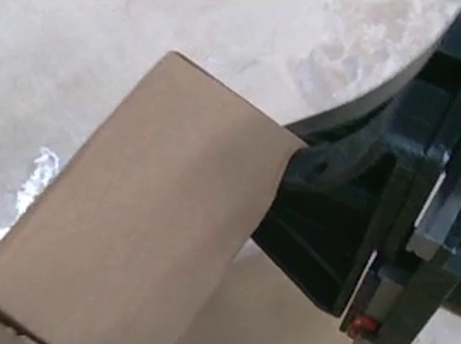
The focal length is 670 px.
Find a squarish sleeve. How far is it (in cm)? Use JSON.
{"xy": [124, 228], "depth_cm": 19.8}
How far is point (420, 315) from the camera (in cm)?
19.1
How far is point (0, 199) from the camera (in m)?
0.292
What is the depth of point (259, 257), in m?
0.333
